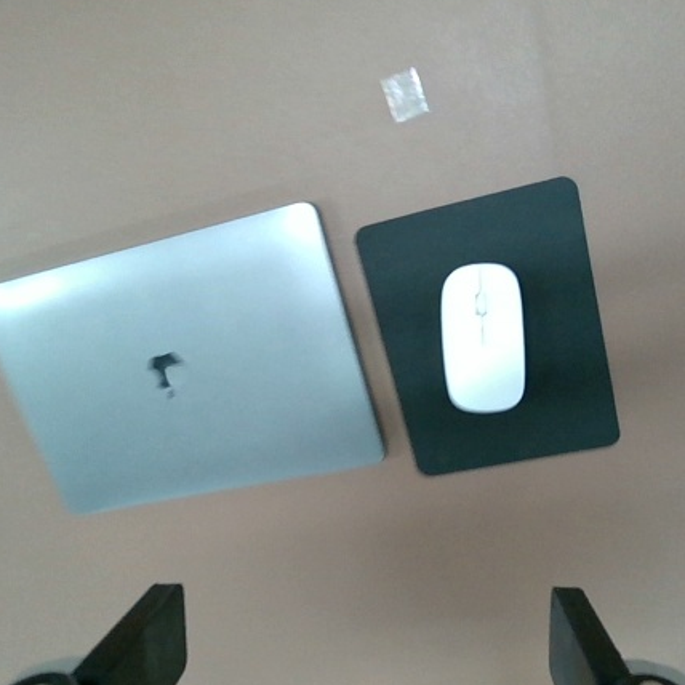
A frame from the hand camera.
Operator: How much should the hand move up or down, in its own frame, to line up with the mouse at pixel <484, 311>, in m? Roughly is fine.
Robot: 0.08 meters up
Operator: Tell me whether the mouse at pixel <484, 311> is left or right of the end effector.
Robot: Right
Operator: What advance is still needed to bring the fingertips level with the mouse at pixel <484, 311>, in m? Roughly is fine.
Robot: 0.29 meters
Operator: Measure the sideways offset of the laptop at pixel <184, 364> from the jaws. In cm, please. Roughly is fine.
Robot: 17 centimeters to the left
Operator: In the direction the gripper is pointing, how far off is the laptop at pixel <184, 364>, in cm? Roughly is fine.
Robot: 34 centimeters
